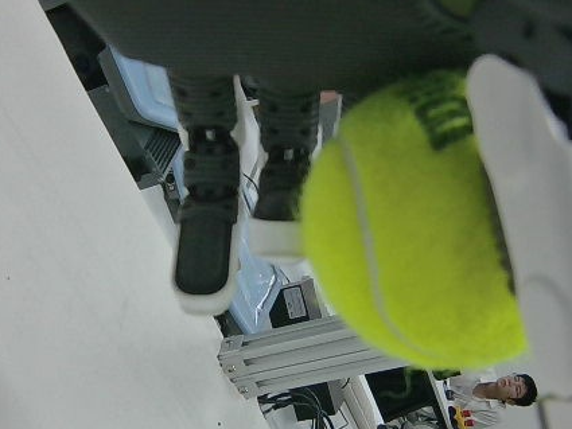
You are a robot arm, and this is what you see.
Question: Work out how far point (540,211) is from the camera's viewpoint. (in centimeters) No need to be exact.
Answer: 8 centimeters.

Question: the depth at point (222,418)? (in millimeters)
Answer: 672 millimeters.

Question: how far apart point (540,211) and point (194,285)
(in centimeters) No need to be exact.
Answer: 11 centimeters.

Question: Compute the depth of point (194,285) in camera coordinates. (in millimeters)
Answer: 171 millimeters.

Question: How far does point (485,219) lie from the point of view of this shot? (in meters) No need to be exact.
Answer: 0.09 meters.

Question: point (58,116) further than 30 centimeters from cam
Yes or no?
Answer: Yes.

